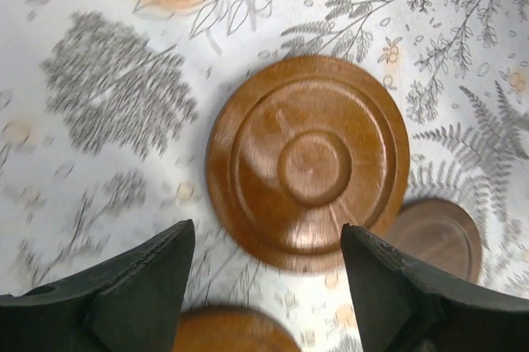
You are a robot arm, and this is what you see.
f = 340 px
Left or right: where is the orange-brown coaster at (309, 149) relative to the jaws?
right
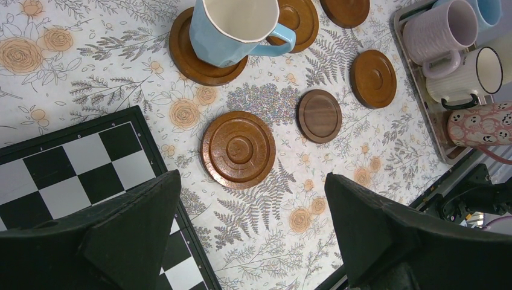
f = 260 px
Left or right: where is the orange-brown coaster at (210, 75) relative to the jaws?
left
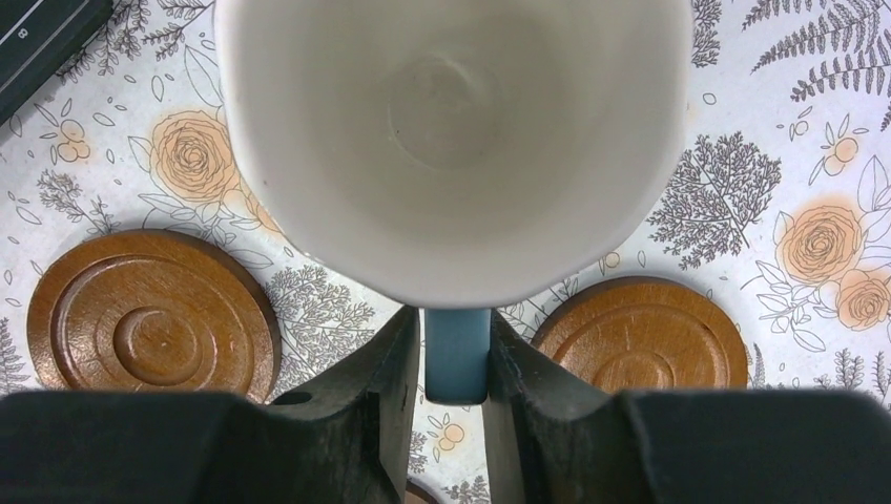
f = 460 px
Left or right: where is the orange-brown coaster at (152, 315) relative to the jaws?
left
